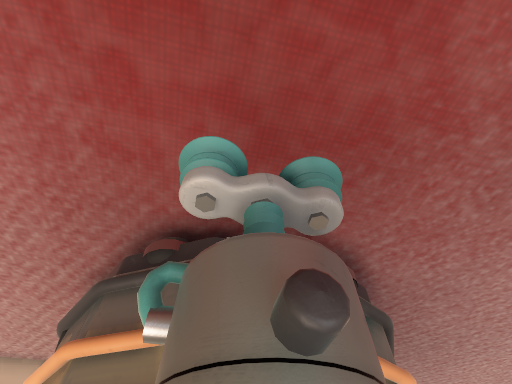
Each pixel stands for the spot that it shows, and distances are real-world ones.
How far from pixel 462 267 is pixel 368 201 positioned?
0.245 metres

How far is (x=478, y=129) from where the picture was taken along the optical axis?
0.310 m

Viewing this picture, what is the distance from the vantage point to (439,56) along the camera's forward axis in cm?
26.4

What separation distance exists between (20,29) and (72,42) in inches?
1.77

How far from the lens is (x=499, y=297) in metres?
0.521

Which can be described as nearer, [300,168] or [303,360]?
[303,360]

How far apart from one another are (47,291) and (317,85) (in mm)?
596

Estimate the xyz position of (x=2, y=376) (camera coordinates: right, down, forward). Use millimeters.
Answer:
(-627, 456, 674)

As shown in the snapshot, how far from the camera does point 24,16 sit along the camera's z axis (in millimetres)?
245

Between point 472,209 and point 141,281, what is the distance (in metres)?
0.453

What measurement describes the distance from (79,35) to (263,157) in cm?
21.8

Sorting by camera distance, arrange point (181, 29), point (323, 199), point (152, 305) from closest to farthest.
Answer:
point (152, 305) → point (323, 199) → point (181, 29)

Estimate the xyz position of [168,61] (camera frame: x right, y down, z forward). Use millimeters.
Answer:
(-86, -128, 268)

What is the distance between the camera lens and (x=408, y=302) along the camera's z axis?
1.750ft

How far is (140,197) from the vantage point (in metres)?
0.374

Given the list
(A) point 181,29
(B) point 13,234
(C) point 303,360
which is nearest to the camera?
(C) point 303,360

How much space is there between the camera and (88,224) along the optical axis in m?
0.407

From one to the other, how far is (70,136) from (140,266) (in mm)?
183

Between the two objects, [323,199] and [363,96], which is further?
[363,96]

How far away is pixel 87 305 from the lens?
0.358 metres

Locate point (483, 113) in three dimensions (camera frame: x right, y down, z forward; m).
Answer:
(0.249, -0.086, 0.298)

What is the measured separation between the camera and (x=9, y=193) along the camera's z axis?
37.1 centimetres

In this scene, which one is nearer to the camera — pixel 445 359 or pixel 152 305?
pixel 152 305
